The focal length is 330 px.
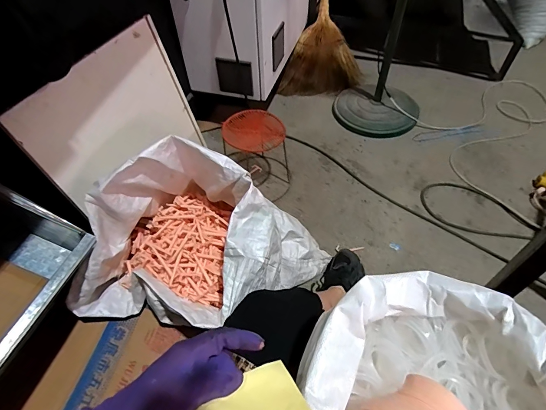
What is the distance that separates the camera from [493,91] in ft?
5.55

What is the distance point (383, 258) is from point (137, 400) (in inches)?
37.98

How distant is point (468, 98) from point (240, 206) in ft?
4.97

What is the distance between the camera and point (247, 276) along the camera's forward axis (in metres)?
0.70

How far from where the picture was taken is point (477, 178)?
52.55 inches

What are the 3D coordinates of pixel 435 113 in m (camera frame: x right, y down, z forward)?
(0.785, -0.442, 1.603)

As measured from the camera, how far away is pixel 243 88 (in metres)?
1.37

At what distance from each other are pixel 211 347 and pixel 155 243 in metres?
0.56

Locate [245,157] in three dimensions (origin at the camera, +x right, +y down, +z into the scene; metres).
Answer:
(-0.116, -0.202, 1.428)

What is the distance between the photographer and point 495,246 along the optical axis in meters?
1.10

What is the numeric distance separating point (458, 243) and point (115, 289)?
1088 millimetres

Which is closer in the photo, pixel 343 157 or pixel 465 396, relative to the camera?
pixel 465 396

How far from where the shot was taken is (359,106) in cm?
155.4

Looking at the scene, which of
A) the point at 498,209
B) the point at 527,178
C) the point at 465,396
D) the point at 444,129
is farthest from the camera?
the point at 444,129

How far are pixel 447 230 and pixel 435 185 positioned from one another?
0.25m

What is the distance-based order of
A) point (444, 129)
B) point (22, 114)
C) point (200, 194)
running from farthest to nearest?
point (444, 129) > point (200, 194) > point (22, 114)

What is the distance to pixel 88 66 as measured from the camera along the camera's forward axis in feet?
2.85

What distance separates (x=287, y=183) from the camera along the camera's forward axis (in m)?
1.35

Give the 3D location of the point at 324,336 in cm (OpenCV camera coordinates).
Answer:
(7.1, 17.9, 45.3)

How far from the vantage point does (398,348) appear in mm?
473

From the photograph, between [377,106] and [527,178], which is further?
[377,106]

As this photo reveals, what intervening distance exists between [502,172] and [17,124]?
1.64 metres

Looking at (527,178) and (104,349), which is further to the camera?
(527,178)
